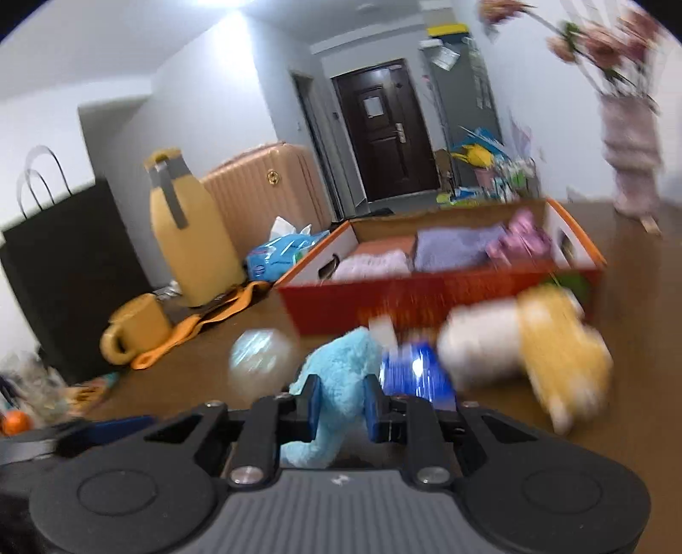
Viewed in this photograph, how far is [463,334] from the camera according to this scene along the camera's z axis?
0.722ft

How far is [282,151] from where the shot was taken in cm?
56.2

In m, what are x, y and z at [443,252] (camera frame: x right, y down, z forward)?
(0.136, -0.076, 0.409)

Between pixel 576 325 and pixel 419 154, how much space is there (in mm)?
4752

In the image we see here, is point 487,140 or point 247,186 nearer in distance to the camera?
point 247,186

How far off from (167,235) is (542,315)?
1.918ft

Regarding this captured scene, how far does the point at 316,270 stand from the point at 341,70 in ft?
15.957

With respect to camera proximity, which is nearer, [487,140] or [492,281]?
[492,281]

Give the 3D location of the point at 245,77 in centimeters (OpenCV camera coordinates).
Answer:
(-89.7, -214.5, 227.1)

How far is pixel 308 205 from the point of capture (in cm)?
62.2

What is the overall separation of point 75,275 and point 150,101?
3.621 meters

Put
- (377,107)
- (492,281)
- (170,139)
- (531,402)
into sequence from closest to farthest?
(531,402) → (492,281) → (170,139) → (377,107)

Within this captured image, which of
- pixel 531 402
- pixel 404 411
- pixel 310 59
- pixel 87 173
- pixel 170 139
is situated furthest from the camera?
pixel 310 59

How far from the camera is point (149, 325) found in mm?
467

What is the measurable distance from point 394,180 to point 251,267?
14.793 ft

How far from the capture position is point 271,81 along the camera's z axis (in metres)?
2.478

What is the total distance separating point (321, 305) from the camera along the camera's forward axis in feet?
1.084

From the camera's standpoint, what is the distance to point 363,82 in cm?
383.1

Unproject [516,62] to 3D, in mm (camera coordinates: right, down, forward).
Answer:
(1058, -1493, 1262)

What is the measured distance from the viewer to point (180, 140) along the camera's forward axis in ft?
9.002

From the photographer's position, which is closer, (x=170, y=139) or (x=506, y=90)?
(x=506, y=90)

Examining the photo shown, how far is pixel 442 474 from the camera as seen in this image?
2.20 inches

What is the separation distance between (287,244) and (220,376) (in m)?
0.266
